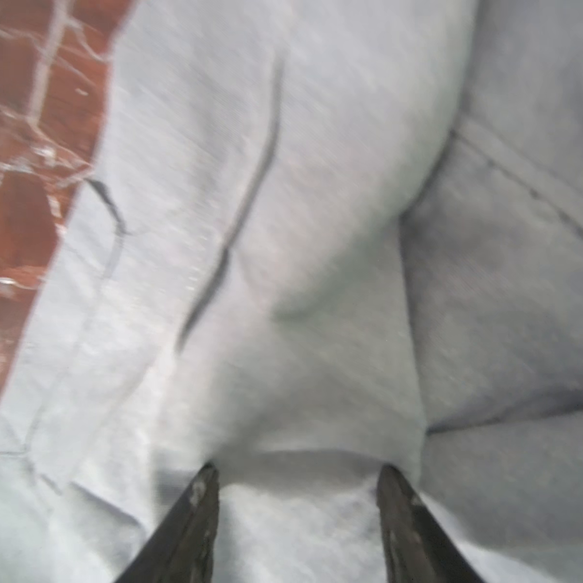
Based on the hand-eye camera, up or down to aim at the grey cloth near [502, 272]?

up

sideways move needed to align with the grey cloth near [502, 272] in inches? Count right as positive.

2.2

What's the distance from my viewpoint to the grey cloth near [502, 272] in inches?

3.4

